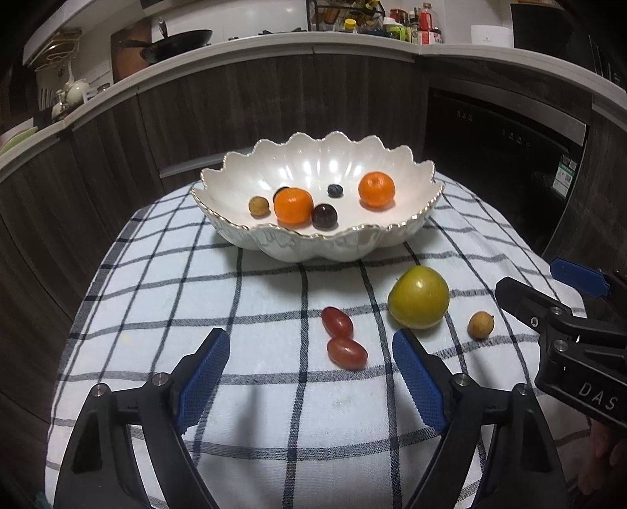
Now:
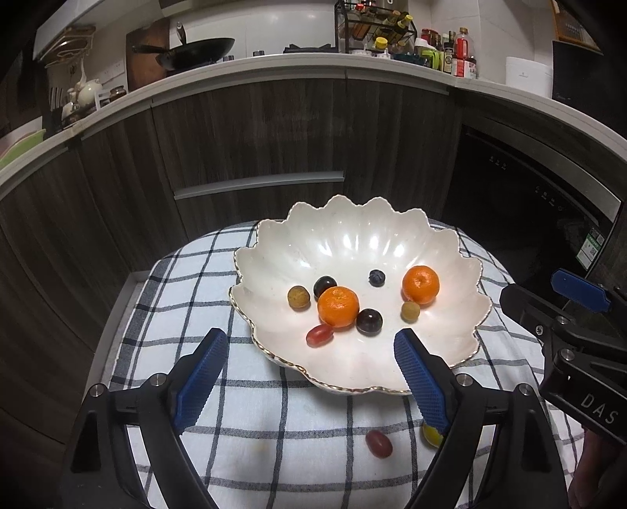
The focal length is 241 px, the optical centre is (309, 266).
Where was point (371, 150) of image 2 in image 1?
[342, 118]
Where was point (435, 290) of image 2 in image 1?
[391, 191]
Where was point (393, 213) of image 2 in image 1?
[350, 143]
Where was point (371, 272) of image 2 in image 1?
[329, 186]
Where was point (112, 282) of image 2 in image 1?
hidden
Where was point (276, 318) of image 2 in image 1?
[237, 220]
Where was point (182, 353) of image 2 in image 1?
[151, 265]
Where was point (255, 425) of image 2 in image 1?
[206, 312]
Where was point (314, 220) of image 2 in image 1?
[277, 153]
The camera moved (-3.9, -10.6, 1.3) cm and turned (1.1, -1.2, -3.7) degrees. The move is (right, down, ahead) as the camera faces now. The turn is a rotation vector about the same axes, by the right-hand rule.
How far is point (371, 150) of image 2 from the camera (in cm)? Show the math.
In image 1: (342, 118)
Lens distortion: too large to triangulate
Estimated depth ≈ 68.2 cm
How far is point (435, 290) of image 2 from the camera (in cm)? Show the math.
In image 1: (391, 191)
Lens distortion: too large to triangulate
Estimated depth ≈ 25.1 cm
